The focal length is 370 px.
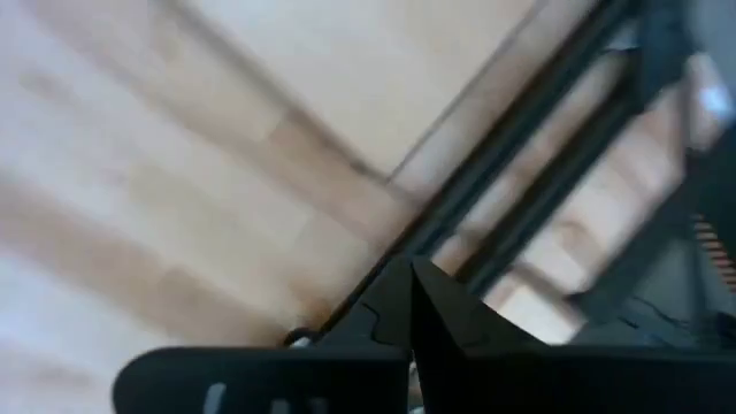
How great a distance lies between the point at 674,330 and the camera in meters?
0.354

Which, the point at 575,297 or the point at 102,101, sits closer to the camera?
the point at 102,101

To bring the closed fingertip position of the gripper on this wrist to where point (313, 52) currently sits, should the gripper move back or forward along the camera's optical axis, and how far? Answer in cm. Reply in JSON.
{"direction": "forward", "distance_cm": 6.1}

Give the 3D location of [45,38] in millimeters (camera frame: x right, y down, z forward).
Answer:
(-155, -81, 176)

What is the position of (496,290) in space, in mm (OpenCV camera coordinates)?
(97, 63, 288)

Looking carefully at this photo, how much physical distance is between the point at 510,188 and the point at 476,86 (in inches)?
2.90

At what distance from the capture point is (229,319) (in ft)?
0.768

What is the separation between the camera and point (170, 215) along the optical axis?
210 millimetres

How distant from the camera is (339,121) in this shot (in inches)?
7.12

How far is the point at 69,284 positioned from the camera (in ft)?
0.669

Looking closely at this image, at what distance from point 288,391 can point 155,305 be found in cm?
22.4

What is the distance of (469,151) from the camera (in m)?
0.253

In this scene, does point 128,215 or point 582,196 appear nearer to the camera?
point 128,215

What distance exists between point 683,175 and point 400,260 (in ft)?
1.090

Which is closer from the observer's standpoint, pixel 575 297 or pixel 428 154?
pixel 428 154

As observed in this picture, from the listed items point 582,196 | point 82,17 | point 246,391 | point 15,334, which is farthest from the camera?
point 582,196

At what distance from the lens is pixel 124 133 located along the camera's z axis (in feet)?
0.637

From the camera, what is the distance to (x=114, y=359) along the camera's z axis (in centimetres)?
22.0

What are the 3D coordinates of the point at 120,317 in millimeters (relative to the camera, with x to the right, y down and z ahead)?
(-146, 63, 215)

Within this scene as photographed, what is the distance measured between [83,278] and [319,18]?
0.620ft

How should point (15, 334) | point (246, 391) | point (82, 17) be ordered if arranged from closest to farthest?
point (246, 391) → point (82, 17) → point (15, 334)

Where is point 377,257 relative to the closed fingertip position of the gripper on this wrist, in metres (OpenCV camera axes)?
(-0.006, 0.014, 0.143)

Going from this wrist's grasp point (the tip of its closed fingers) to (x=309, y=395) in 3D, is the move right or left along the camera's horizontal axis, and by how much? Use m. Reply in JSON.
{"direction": "left", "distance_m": 0.016}

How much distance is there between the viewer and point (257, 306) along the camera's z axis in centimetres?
23.7

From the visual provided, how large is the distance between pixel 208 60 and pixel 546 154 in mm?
225

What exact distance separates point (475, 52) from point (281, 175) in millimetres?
127

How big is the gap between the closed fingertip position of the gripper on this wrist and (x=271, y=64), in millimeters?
115
